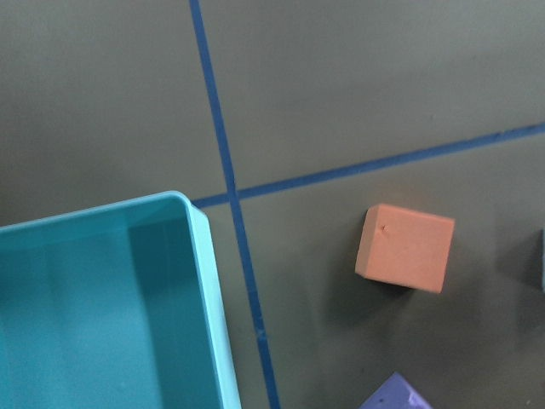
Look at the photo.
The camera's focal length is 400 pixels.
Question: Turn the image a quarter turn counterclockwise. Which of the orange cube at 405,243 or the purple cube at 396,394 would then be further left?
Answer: the orange cube

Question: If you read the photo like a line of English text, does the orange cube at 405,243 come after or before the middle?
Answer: after

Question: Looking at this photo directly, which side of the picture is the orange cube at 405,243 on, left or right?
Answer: right

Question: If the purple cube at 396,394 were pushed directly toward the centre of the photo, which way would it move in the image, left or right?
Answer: left

